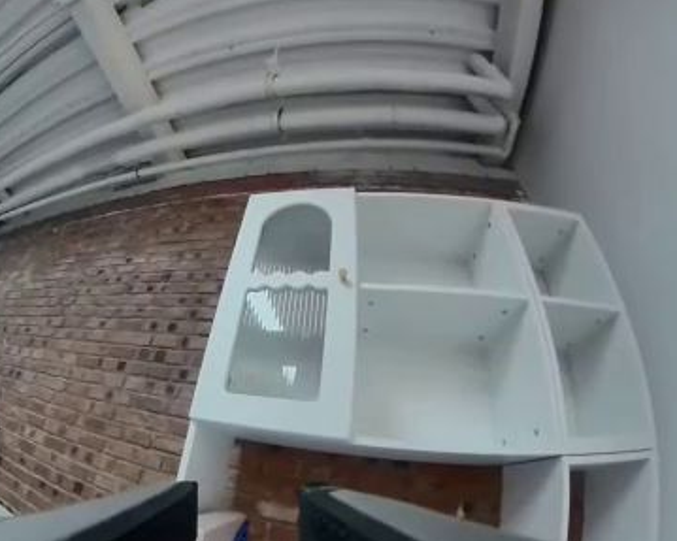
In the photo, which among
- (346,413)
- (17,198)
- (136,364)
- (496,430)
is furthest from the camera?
(17,198)

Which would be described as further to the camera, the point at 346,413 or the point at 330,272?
the point at 330,272

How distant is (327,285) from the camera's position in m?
0.616

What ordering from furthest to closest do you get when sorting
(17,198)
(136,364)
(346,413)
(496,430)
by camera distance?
1. (17,198)
2. (136,364)
3. (496,430)
4. (346,413)

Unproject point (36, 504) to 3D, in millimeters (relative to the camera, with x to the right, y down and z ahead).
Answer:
(-1007, 777, 389)

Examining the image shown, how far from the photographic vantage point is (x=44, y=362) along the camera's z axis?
75.2 centimetres

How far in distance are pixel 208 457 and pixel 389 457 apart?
41.3 cm

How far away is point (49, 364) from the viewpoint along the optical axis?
0.749 metres

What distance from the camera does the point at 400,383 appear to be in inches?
28.75

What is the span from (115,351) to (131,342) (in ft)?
0.242

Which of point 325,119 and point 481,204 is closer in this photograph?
point 481,204

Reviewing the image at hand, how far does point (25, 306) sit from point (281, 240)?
1552mm

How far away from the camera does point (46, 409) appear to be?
62.4 centimetres

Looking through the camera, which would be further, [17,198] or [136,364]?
[17,198]

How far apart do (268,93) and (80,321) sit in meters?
1.295

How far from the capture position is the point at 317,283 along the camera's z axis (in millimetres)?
619

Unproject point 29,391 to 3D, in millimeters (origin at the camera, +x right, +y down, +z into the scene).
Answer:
(-1279, 446, 658)

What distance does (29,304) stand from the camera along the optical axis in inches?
37.46

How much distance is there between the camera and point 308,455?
25.92 inches

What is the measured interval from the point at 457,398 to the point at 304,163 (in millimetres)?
1271

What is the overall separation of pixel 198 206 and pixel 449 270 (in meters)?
1.171

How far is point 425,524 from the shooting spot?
0.060m

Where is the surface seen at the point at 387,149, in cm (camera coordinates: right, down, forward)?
(24.7, -57.8, 141.7)
